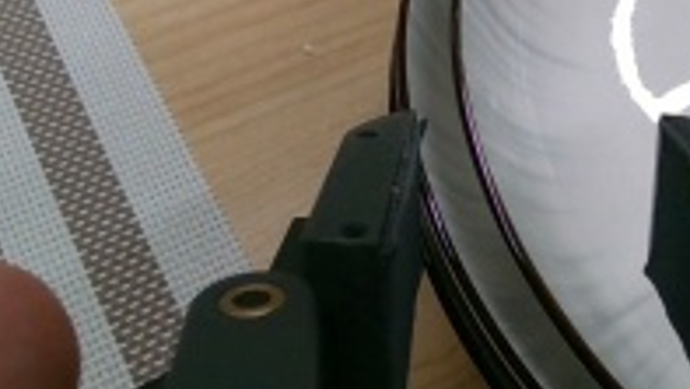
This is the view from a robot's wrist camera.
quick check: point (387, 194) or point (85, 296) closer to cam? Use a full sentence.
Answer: Of point (387, 194) and point (85, 296), the one in front from the camera's view is point (387, 194).
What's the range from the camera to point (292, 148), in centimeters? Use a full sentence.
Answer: Point (292, 148) sits 16.4 cm from the camera.
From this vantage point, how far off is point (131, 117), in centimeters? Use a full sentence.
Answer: The z-distance from the camera to point (131, 117) is 16.6 cm.
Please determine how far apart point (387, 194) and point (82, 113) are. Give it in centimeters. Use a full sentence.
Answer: Taking depth into account, point (387, 194) and point (82, 113) are 10.5 cm apart.
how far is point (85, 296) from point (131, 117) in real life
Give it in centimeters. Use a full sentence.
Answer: The Euclidean distance from point (131, 117) to point (85, 296) measures 3.9 cm.
